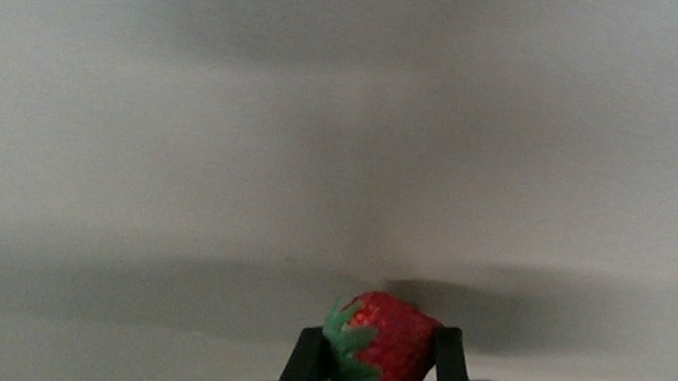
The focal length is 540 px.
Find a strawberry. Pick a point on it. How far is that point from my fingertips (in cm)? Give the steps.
Where the fingertips would meet: at (382, 362), depth ≈ 16.4 cm
Strawberry: at (378, 337), depth ≈ 14.1 cm
Ahead = object depth − fingertip depth = 14.1 − 16.4 = -2.3 cm
Right of the fingertips ≈ 0.1 cm
Down from the fingertips ≈ -1.5 cm
Straight-line distance = √(ahead² + right² + down²) = √((-2.3)² + 0.1² + (-1.5)²) = 2.7 cm
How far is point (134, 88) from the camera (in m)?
0.14
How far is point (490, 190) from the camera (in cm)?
14.2
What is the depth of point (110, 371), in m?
0.19
